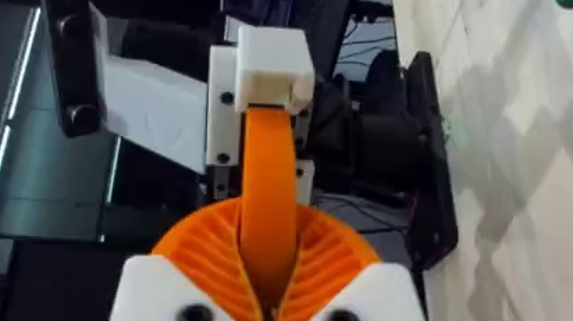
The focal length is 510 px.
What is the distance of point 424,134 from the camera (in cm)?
44.7

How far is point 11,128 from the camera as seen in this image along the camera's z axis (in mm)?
2726

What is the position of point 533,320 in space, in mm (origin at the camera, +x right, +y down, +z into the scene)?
(142, 92, 298)

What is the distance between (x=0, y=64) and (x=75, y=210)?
0.96m

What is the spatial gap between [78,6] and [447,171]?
30.4cm

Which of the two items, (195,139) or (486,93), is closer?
(195,139)

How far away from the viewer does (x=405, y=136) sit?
43.8 cm

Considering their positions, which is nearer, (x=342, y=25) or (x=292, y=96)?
(x=292, y=96)

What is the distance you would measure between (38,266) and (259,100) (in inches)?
67.04

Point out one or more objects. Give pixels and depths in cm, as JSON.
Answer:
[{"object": "holder", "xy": [274, 68], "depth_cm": 22.7}]

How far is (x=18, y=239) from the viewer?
1.71 meters

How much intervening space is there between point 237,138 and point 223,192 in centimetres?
4.4

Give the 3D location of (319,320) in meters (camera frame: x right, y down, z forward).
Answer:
(0.009, 0.042, 0.134)

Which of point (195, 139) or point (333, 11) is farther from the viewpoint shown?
point (333, 11)

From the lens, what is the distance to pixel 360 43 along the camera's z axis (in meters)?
2.79

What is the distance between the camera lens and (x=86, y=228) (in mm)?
2654

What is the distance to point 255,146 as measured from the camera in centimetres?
18.0

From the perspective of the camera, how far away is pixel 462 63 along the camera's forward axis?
426 millimetres
